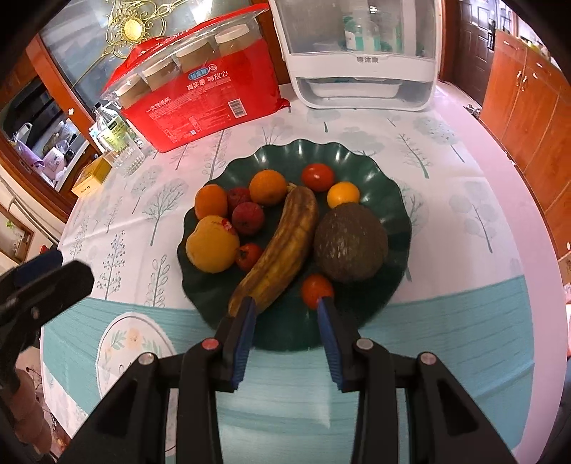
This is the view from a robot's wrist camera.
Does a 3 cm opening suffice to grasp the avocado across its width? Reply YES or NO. NO
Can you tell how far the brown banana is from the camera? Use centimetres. 17.8
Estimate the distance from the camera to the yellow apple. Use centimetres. 18.6
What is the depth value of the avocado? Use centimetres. 15.3
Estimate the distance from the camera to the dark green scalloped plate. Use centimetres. 21.1
